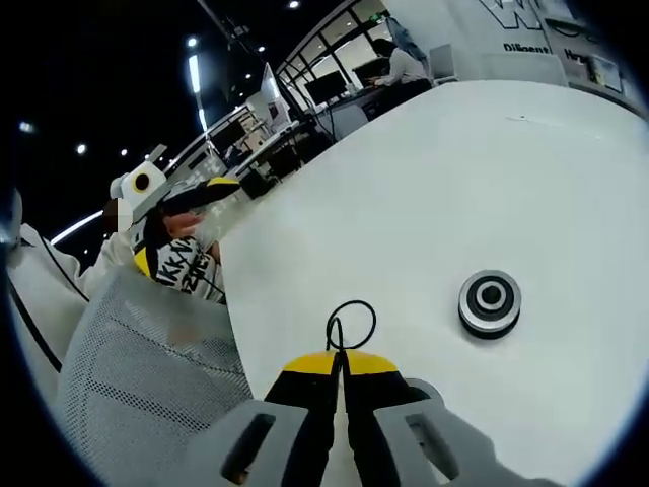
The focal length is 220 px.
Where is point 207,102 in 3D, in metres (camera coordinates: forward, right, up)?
(3.107, -2.686, 3.058)

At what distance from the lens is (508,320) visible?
0.09 metres

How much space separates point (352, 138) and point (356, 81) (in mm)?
3825

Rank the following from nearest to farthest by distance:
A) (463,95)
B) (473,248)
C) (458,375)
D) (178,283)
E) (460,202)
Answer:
(458,375)
(473,248)
(460,202)
(463,95)
(178,283)

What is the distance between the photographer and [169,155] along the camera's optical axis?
3.75m

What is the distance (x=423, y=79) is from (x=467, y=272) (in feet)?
7.15

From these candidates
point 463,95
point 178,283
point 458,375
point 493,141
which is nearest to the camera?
point 458,375

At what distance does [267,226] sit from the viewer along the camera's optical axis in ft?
1.28

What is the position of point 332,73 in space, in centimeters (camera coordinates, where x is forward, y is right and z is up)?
(200.9, -4.4, 217.9)

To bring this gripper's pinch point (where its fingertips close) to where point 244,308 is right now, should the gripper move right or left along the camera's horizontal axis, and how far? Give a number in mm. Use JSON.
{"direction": "left", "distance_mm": 119}

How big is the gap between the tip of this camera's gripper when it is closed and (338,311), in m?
0.05

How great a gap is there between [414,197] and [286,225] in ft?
0.68

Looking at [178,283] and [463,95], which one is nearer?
[463,95]

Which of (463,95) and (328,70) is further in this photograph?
(328,70)

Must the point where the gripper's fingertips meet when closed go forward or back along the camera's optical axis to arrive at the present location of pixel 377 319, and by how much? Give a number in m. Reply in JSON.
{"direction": "forward", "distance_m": 0.028}

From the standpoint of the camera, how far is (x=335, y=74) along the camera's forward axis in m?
2.01

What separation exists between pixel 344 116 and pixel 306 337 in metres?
2.25

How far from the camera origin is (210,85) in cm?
263.9

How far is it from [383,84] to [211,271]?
210.4cm

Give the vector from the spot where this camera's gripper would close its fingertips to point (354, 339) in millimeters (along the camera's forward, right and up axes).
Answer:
(26, 10, -6)

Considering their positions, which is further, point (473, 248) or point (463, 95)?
point (463, 95)

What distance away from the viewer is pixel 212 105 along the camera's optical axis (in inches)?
129.76

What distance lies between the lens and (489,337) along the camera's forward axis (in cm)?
9.4

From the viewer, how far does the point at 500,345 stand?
91mm

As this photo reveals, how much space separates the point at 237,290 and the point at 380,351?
9.24 inches

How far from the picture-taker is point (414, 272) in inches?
6.49

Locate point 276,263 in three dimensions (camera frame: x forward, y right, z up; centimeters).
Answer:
(28.2, -8.0, -1.9)
